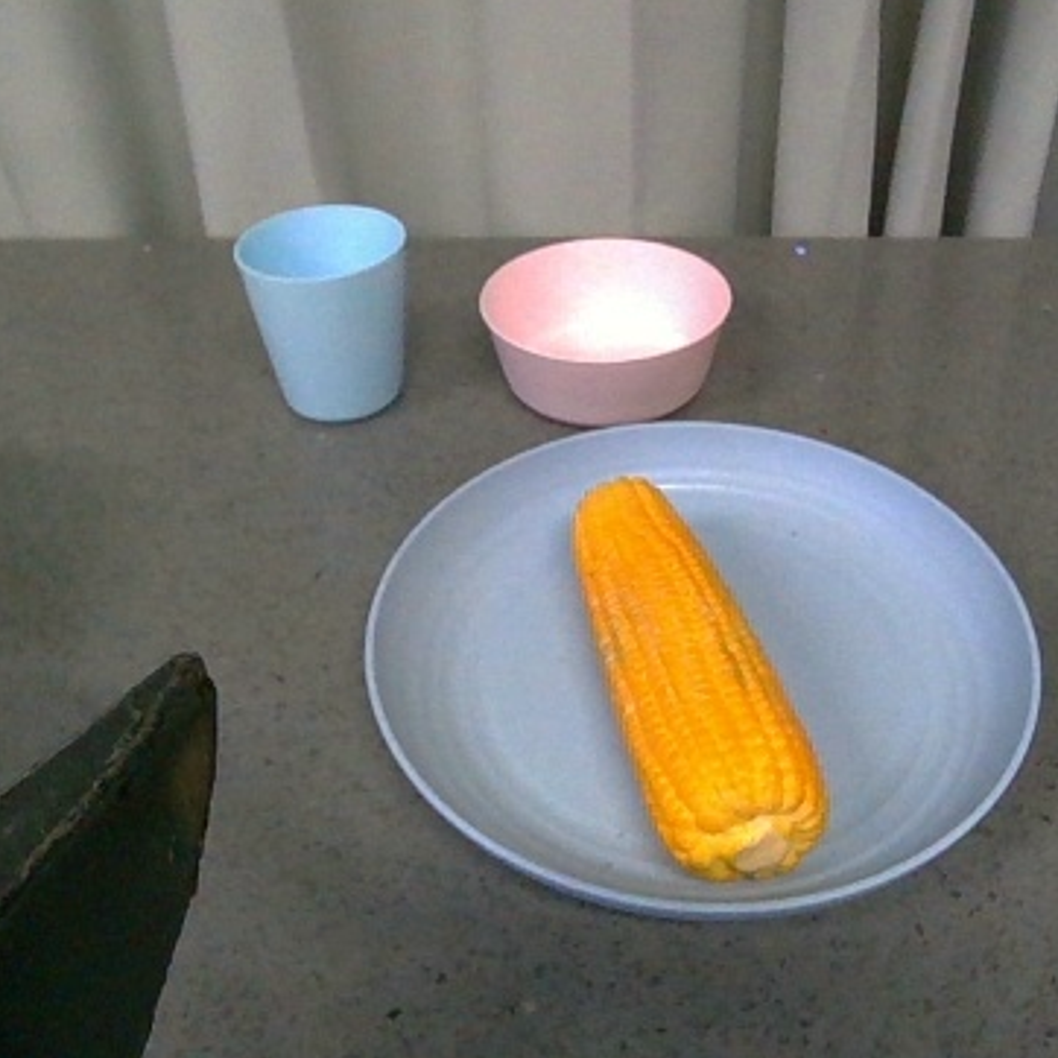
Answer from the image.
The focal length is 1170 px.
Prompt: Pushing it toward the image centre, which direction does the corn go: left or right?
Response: Left

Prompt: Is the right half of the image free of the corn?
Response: No

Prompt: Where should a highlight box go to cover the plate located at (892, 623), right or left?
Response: Right

